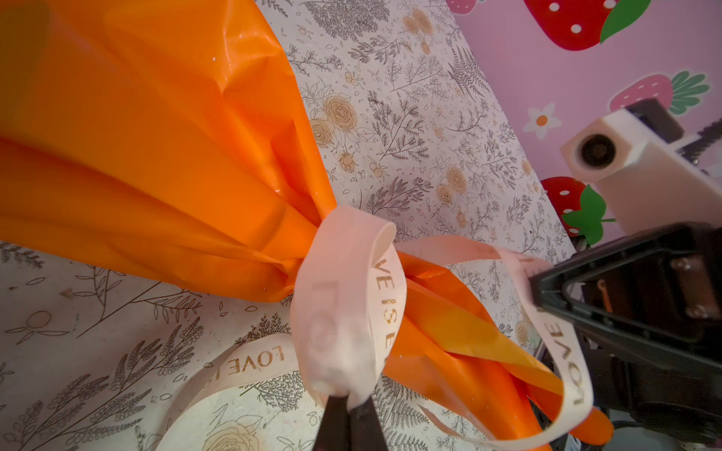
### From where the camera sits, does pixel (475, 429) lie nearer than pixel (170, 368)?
No

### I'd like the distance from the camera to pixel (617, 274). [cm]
14.0

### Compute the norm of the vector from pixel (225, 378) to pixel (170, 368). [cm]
3.2

